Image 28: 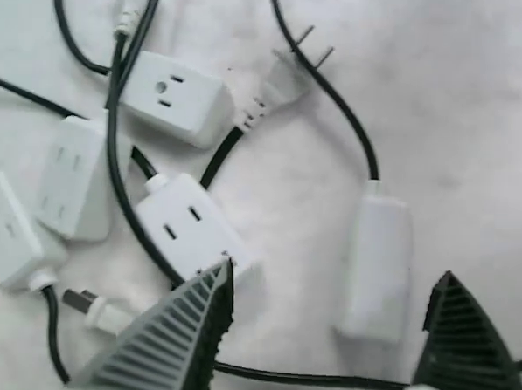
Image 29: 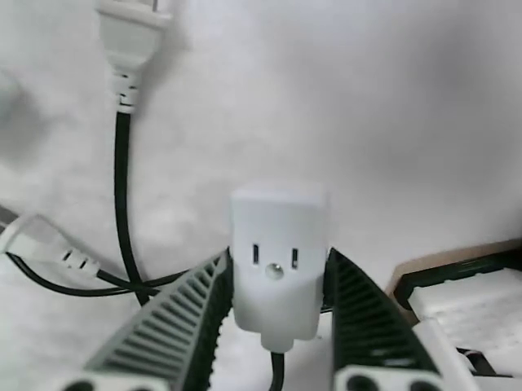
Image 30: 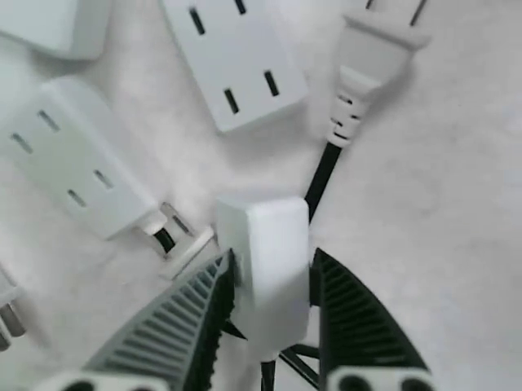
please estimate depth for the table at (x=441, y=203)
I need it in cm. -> 12.4 cm.
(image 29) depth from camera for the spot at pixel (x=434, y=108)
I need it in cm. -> 14.3 cm.
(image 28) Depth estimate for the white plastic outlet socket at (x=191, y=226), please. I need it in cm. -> 15.4 cm.
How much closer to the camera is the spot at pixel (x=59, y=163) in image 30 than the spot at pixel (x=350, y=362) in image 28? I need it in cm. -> 2.8 cm.
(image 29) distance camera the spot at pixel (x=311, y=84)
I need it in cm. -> 13.5 cm.
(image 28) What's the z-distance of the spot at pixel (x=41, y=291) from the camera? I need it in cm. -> 16.2 cm.
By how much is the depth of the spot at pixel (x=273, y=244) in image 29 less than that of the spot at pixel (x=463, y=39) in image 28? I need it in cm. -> 4.0 cm.
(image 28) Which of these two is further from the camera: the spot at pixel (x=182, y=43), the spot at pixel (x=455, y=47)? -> The spot at pixel (x=182, y=43).
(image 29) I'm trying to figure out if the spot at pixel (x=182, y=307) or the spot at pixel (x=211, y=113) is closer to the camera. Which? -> The spot at pixel (x=182, y=307).
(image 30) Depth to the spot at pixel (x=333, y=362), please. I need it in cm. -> 8.3 cm.
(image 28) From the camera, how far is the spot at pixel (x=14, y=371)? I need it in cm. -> 16.3 cm.
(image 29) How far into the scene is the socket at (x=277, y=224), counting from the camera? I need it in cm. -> 10.8 cm.
